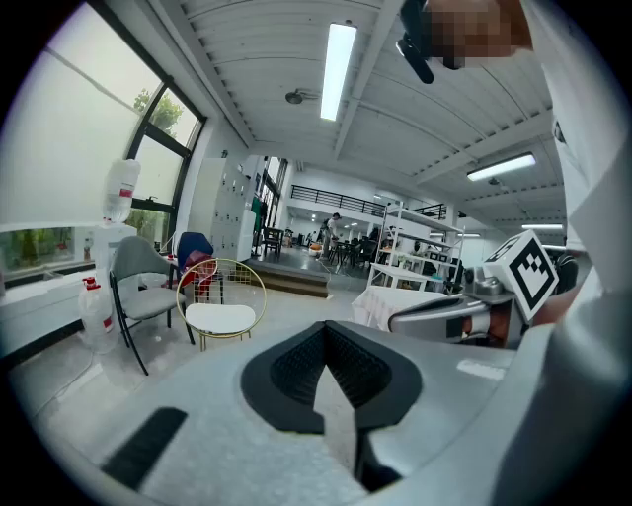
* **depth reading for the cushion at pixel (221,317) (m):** 0.7
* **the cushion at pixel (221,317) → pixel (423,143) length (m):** 3.3
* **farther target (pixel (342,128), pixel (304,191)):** pixel (304,191)
